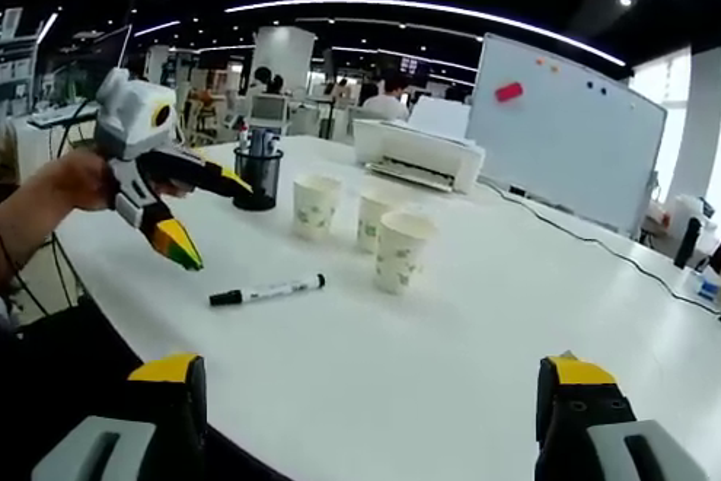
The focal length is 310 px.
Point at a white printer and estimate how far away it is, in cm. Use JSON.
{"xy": [407, 153], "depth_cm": 95.9}
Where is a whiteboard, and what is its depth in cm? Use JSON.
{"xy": [576, 140], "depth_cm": 101.7}
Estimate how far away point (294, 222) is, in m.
0.455
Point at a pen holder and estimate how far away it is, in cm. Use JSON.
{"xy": [258, 169], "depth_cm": 48.4}
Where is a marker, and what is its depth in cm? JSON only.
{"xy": [239, 296], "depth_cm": 28.4}
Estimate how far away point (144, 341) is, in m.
0.202
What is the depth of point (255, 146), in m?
0.500
